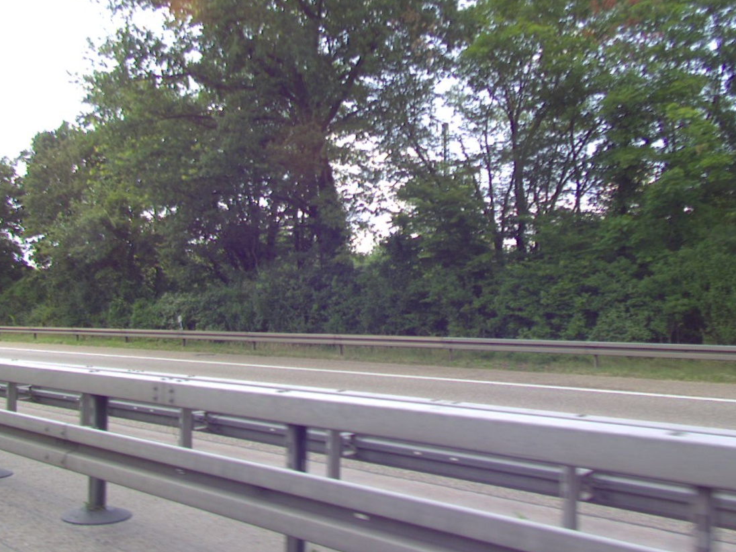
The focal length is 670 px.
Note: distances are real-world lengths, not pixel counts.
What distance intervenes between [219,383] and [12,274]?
34.7 metres

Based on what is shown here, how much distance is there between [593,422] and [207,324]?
21450 millimetres

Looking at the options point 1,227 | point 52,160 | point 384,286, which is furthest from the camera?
point 1,227

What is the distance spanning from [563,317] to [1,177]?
41.7 metres

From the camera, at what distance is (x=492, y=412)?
1130 centimetres

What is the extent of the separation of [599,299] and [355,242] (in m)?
8.02

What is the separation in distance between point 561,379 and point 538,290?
161 inches

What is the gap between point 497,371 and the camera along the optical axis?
1775cm

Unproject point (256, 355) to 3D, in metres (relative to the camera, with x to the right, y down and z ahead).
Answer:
(-3.97, 2.76, 23.59)

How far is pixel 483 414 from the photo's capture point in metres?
11.3

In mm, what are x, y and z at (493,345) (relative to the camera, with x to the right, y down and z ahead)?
(3289, 1789, 17830)

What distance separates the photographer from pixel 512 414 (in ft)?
36.5

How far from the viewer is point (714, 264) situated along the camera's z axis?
17.1 m

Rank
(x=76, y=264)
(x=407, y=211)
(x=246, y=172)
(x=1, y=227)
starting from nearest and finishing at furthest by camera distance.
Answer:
(x=407, y=211), (x=246, y=172), (x=76, y=264), (x=1, y=227)

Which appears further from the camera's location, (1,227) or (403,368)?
(1,227)

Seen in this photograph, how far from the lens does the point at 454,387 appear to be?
15022mm

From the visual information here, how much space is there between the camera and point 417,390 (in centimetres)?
1435

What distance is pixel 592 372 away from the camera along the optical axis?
16.5 meters

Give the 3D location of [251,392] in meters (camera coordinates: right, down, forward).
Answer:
(-2.55, 2.46, 14.41)

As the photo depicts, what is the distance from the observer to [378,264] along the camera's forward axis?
2421 centimetres

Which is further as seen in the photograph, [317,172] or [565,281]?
[317,172]

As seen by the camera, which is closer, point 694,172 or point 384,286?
point 694,172

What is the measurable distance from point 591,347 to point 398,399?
5735mm
